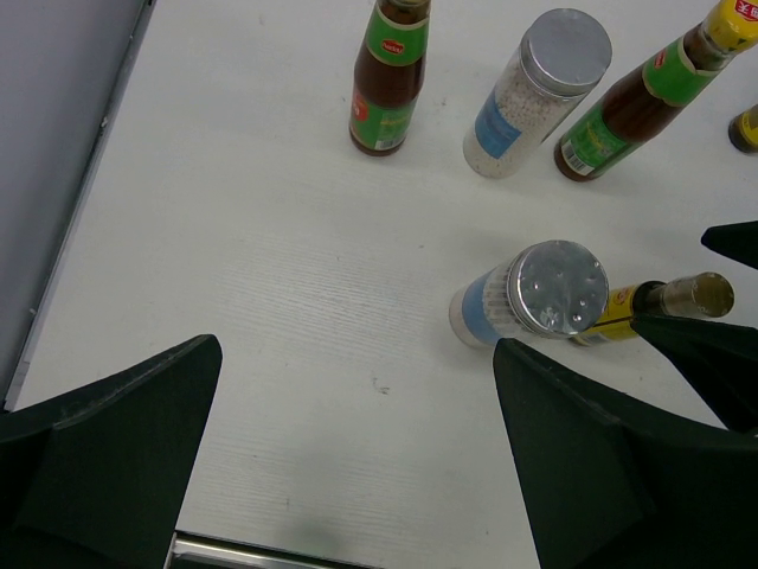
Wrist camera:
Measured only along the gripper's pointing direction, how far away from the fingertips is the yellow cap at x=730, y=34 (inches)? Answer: 8 inches
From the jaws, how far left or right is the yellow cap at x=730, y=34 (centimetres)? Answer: right 21 centimetres
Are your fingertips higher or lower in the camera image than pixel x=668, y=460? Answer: higher
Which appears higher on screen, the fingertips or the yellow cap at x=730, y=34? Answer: the yellow cap at x=730, y=34
